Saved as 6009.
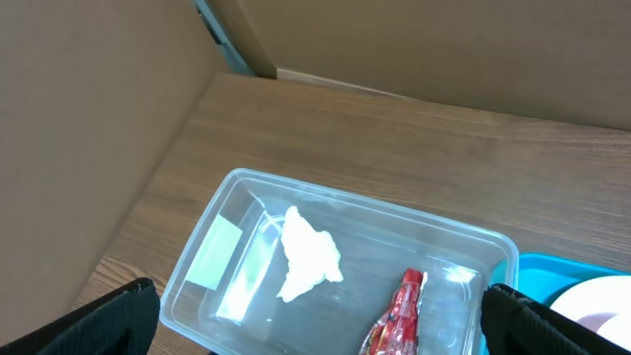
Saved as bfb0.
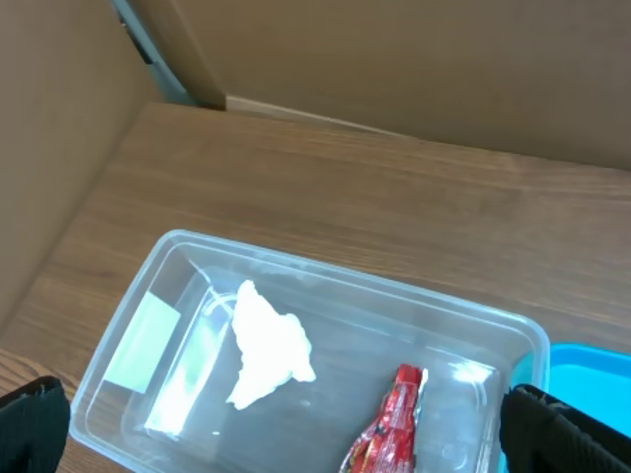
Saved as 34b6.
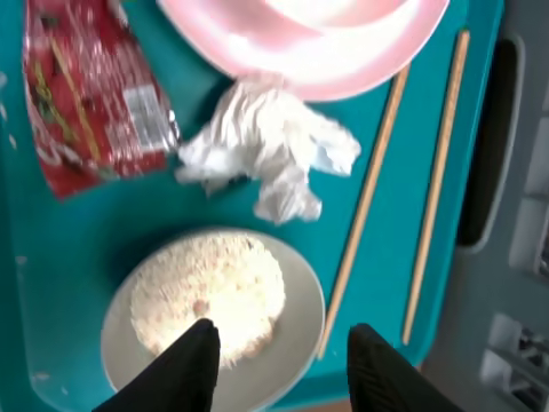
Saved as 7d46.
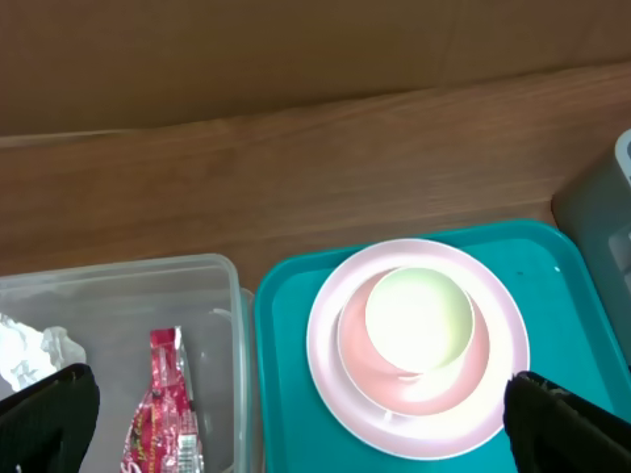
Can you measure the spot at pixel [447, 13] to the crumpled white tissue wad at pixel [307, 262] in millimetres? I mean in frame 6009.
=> Roughly 332 millimetres.
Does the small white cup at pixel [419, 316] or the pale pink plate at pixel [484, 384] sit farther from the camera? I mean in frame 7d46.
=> The pale pink plate is further.
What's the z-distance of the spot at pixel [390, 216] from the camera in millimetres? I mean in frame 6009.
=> Approximately 352 millimetres.
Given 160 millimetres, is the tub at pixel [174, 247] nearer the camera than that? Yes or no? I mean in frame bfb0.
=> no
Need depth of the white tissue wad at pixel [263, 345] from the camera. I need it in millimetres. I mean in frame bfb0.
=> It's about 388 millimetres away.
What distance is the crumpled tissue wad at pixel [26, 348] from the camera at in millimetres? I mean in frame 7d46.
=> Its depth is about 359 millimetres.
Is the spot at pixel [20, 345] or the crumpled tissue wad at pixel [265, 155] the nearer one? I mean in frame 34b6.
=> The crumpled tissue wad at pixel [265, 155] sits closer.
